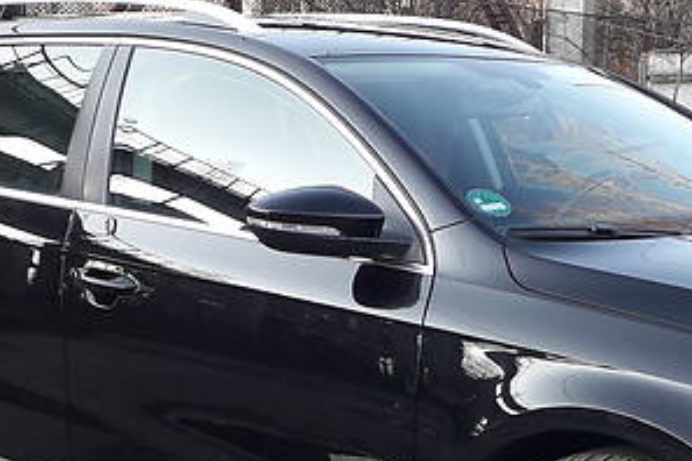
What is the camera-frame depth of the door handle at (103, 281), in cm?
328.4
